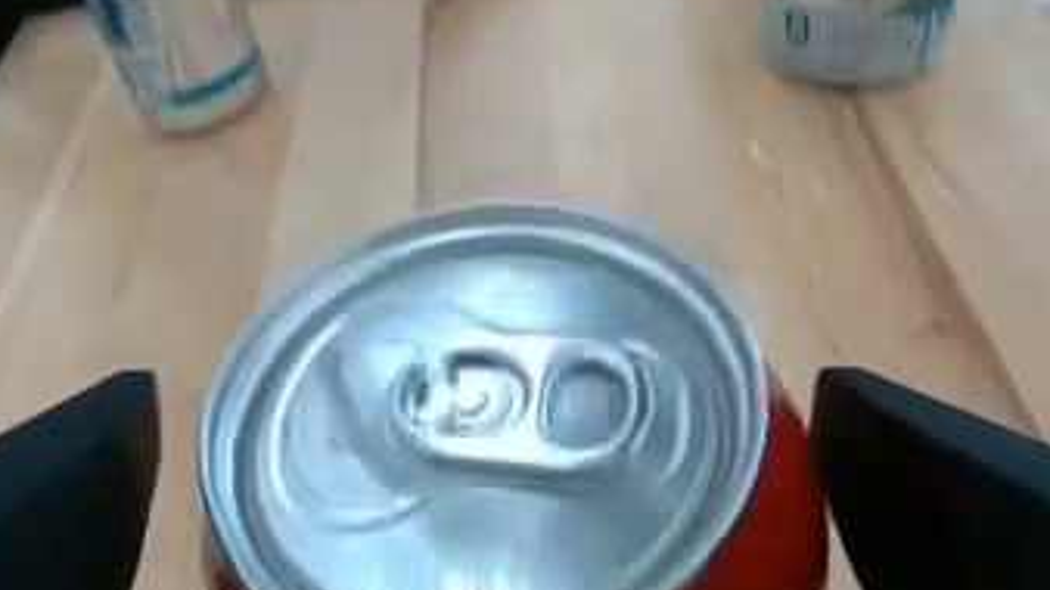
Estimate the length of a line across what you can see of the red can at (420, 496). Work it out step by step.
True size ~ 5.8 cm
Endpoints: (203, 496), (818, 496)
Apparent size = 818 - 203 = 615 px
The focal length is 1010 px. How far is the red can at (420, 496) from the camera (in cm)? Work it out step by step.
Distance from the camera = focal length * true size / apparent size = 1010 * 5.8 / 615 = 9.5 cm
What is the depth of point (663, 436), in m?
0.09
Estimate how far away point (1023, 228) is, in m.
0.25
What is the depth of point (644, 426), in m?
0.09
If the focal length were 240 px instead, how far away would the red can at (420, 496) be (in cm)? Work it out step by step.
Distance from the camera = focal length * true size / apparent size = 240 * 5.8 / 615 = 2.3 cm
